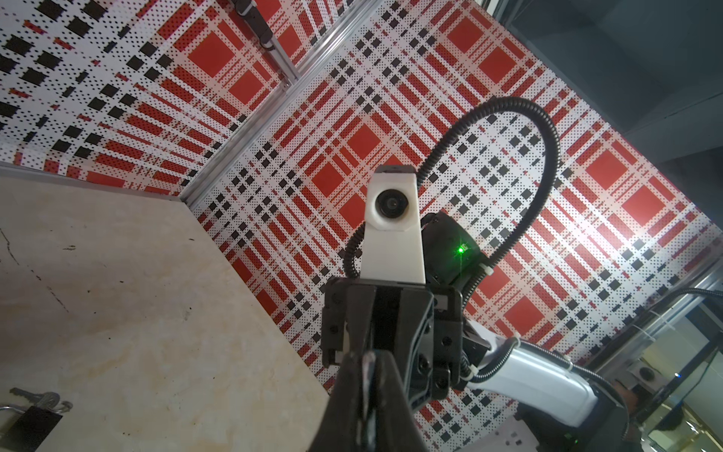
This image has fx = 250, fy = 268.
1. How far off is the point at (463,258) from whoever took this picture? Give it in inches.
9.6in
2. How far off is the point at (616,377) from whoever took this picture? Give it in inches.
22.9in
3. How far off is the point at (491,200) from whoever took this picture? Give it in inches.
25.7in
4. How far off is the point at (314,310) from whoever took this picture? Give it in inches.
27.9in
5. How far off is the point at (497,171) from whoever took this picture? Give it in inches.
25.8in
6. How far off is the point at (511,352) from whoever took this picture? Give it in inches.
11.1in
